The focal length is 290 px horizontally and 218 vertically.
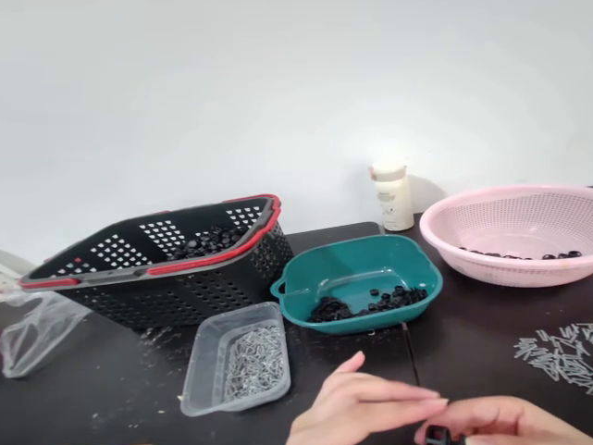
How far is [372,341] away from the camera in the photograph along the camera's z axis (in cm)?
36.3

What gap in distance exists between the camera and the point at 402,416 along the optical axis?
11.9 cm

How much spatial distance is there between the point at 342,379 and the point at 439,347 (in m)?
0.346

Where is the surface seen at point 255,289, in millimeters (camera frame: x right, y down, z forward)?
(-60, 131, 437)

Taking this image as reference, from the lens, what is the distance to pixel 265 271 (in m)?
0.451

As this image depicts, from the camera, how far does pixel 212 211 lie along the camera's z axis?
2.010 ft

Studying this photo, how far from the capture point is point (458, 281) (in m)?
0.424

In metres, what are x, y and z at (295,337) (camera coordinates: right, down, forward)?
(-0.004, 0.219, 0.402)

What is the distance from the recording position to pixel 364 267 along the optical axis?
1.547 ft

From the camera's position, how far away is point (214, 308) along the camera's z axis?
1.532 feet

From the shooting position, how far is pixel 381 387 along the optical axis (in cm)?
14.2

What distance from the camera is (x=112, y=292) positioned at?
46.3 centimetres

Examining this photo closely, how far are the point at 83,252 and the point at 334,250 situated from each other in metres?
0.430

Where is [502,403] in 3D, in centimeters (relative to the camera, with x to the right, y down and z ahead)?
(12.2, 14.3, 13.6)

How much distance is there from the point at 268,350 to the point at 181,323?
20.1 cm
